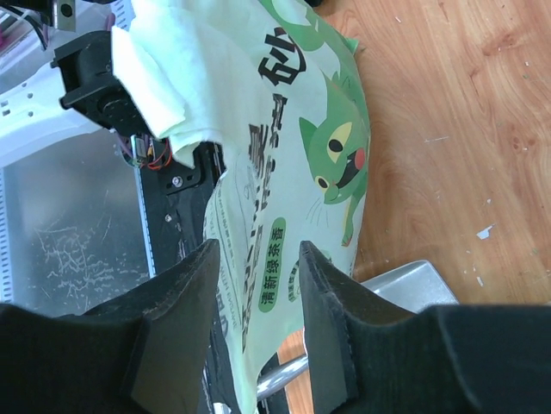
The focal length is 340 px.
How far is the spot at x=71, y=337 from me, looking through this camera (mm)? I'd estimate 44 mm.
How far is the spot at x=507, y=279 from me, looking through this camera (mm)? I'd estimate 281 mm.
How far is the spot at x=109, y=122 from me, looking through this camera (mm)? I'd estimate 349 mm.
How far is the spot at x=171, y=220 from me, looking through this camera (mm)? I'd estimate 440 mm.
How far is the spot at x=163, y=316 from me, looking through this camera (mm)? I'd estimate 72 mm.
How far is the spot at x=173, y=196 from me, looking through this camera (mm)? I'd estimate 443 mm.
